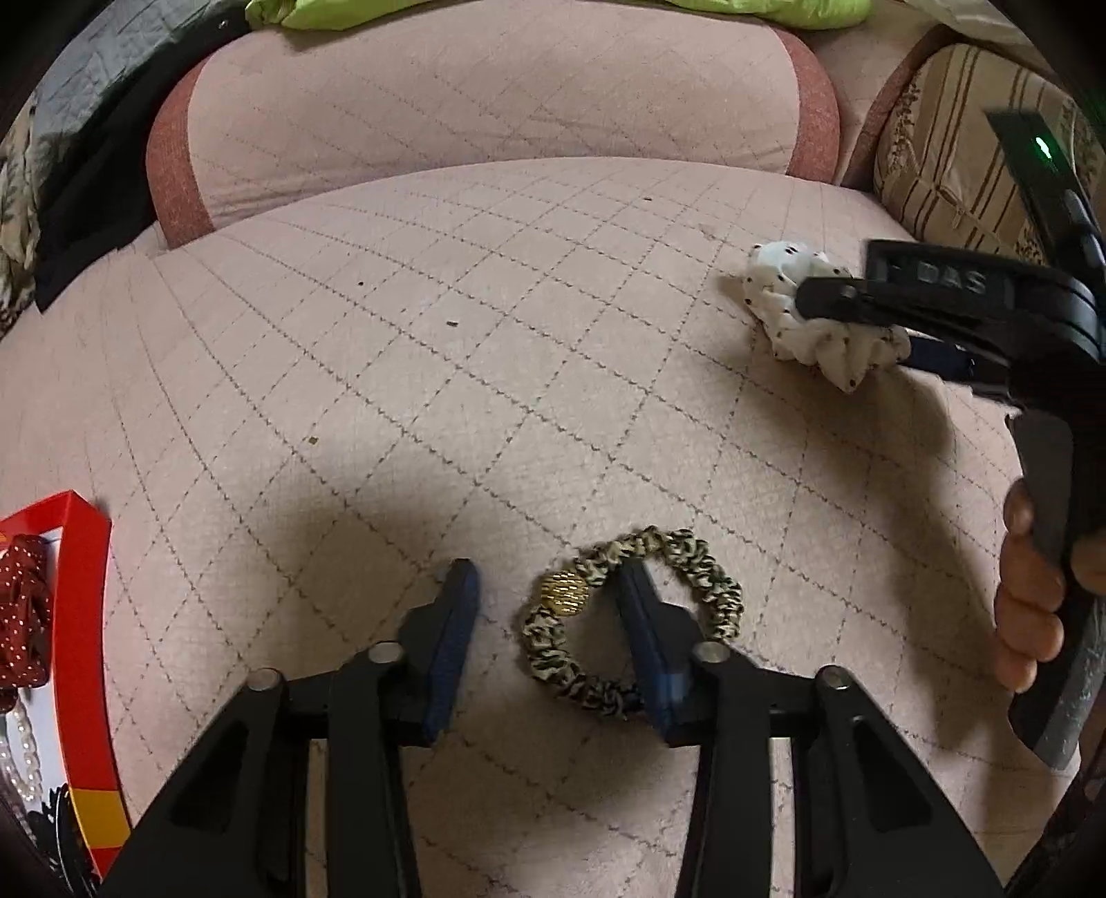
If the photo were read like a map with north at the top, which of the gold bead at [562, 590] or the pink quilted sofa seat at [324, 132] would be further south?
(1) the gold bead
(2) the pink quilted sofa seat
(1) the gold bead
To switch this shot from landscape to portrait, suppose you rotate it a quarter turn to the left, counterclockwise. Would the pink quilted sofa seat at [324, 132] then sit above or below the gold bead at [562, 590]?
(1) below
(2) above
(1) below
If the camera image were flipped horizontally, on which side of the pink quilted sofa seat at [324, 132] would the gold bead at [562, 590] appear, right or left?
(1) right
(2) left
(2) left
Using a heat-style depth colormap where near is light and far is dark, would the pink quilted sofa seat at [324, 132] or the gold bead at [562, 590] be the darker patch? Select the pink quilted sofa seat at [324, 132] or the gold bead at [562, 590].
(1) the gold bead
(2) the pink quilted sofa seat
(2) the pink quilted sofa seat
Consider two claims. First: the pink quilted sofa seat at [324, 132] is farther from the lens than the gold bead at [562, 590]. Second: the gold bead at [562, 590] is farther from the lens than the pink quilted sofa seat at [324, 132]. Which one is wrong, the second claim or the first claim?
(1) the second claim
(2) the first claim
(1) the second claim
